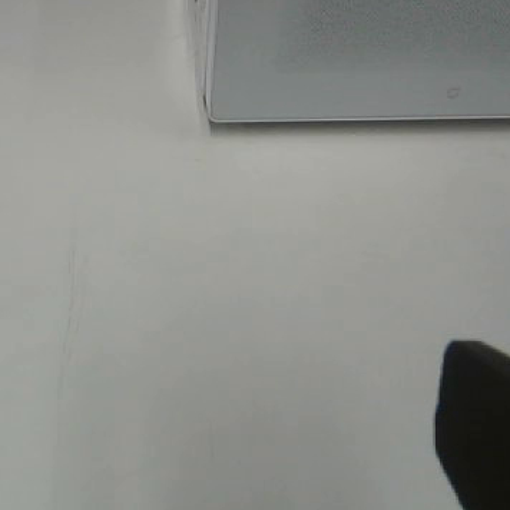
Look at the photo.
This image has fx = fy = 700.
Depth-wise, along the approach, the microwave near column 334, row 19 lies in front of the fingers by 0.388 metres.
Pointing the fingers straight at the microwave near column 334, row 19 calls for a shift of 0.123 metres right and 0.036 metres up.
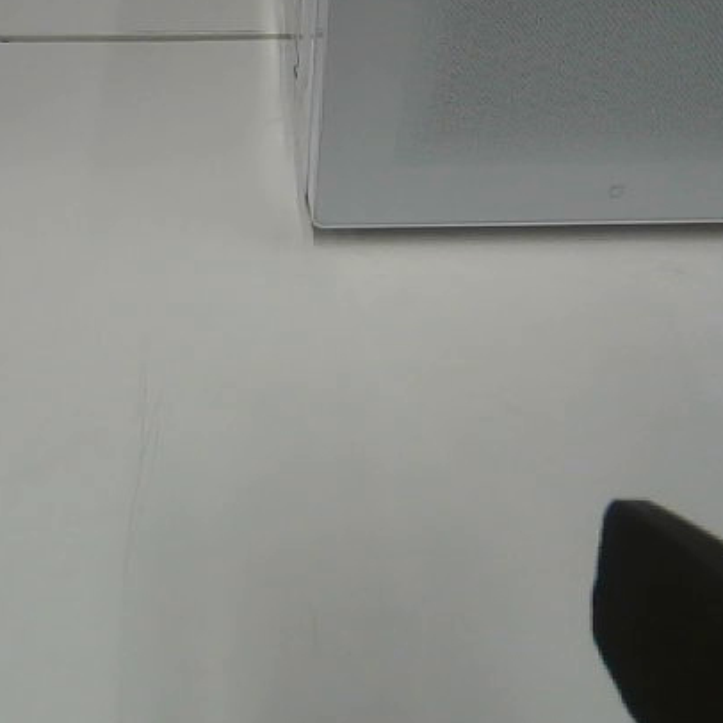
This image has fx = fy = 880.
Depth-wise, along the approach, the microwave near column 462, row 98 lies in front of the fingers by 0.387 metres.
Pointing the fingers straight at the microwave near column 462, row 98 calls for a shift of 0.120 metres right and 0.037 metres up.
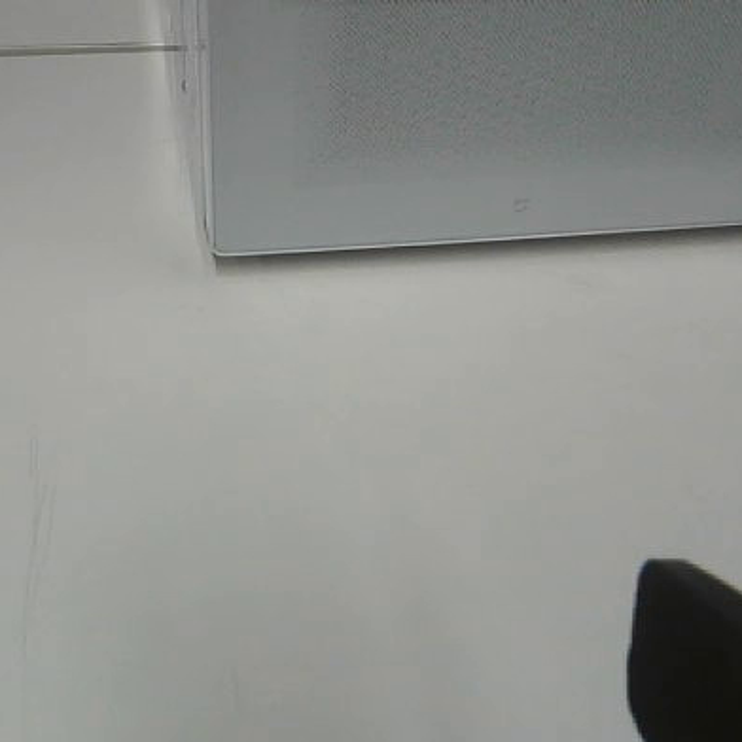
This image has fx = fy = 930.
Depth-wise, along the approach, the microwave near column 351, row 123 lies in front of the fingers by 0.385 metres.
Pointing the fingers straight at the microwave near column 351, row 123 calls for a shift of 0.033 metres right and 0.042 metres up.
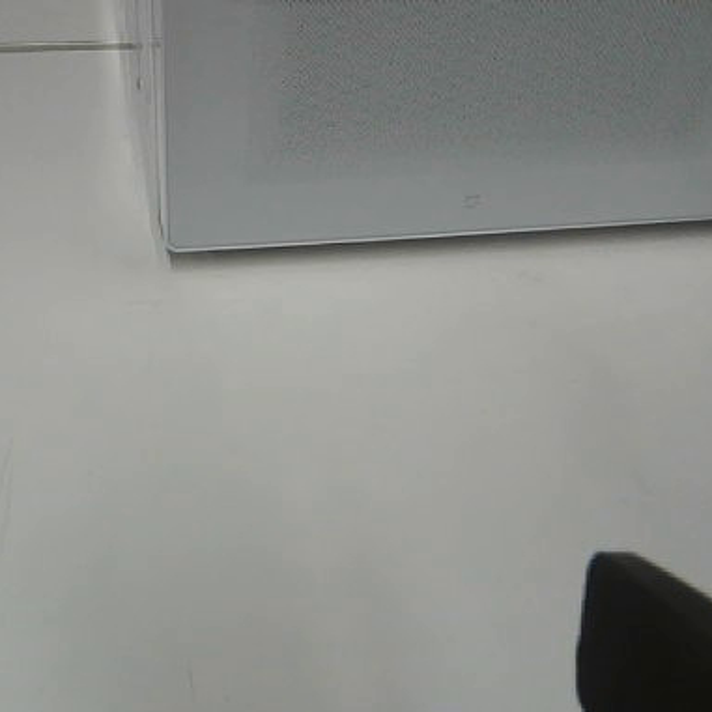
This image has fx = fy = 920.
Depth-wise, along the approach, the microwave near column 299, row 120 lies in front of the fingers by 0.386 metres.
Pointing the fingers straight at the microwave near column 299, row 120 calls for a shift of 0.031 metres right and 0.042 metres up.
